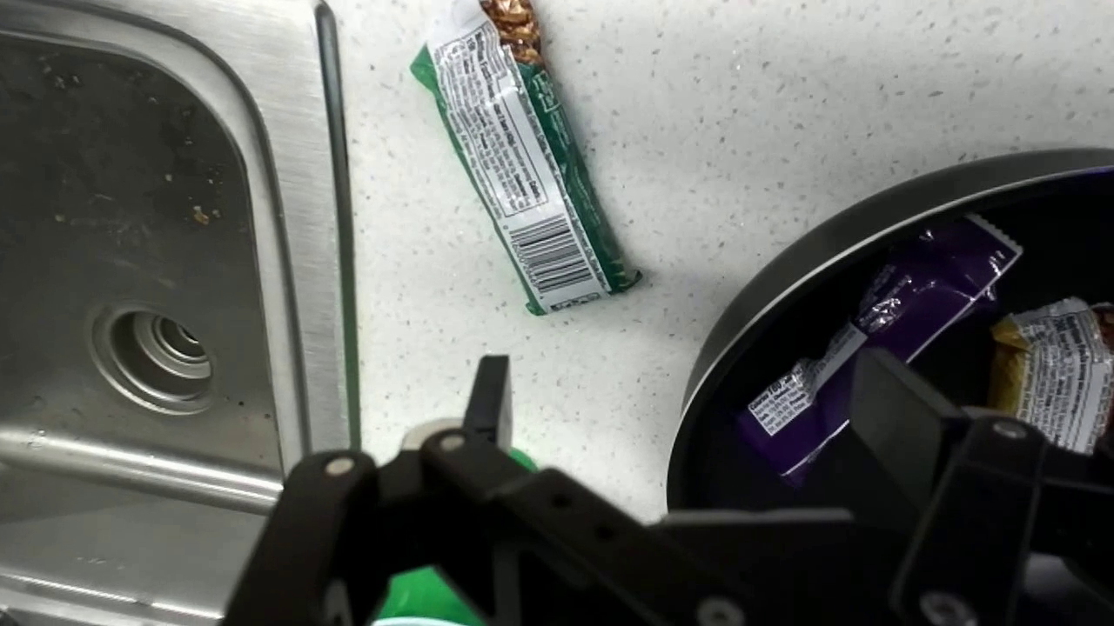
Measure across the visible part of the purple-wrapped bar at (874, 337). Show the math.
True span ≈ 13.1 cm
Endpoints: (759, 451), (990, 224)
Apparent span = √((990 − 759)² + (451 − 224)²) = 324 px
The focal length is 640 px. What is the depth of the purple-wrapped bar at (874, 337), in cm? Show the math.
Distance from the camera = focal length × true span / apparent span = 640 × 13.1 / 324 = 25.9 cm
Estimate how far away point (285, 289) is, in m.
0.317
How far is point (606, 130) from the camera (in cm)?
25.8
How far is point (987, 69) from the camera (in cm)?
23.2
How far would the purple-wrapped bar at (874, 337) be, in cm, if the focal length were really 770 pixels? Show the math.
Distance from the camera = focal length × true span / apparent span = 770 × 13.1 / 324 = 31.1 cm
